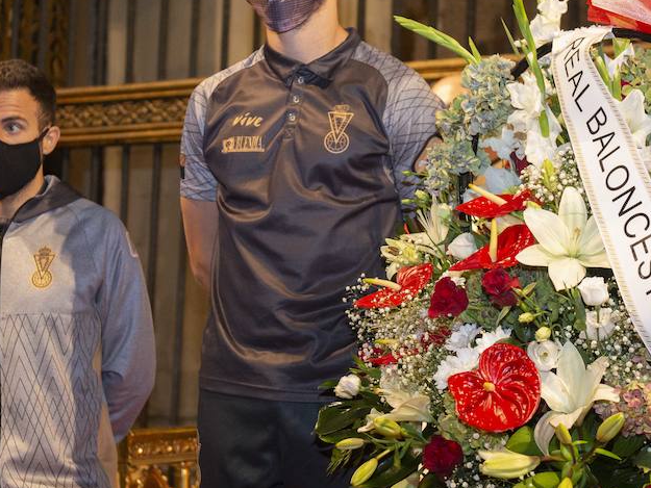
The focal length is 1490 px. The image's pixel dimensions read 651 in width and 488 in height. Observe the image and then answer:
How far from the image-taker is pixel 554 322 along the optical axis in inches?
83.6

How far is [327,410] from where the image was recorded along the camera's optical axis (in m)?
2.29

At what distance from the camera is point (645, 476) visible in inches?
80.1

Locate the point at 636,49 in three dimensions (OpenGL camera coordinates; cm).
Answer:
(47, 30, -228)

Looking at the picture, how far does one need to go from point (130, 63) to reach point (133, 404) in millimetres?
2309

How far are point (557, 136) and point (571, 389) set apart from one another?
39 cm

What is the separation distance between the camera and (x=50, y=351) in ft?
10.0

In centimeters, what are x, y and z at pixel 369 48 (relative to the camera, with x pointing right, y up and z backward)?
(8, 37, -279)

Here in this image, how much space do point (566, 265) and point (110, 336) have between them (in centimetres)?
149

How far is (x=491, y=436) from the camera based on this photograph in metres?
2.05

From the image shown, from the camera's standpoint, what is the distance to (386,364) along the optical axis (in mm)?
2202

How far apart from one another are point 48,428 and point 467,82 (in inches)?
49.5

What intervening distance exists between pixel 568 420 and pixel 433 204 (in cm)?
46

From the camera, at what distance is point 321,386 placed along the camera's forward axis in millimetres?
2436

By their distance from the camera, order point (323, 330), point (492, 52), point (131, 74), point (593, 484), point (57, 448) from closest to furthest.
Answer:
point (593, 484) < point (323, 330) < point (57, 448) < point (131, 74) < point (492, 52)

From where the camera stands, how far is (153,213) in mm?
5324

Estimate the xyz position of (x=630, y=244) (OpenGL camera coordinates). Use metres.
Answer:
(0.41, 0.00, -2.03)

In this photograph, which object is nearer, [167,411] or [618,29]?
[618,29]

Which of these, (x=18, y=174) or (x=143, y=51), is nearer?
(x=18, y=174)

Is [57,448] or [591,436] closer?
[591,436]

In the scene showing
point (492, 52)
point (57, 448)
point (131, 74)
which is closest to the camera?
point (57, 448)

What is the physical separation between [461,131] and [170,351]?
5829 mm

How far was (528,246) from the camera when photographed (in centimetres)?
209
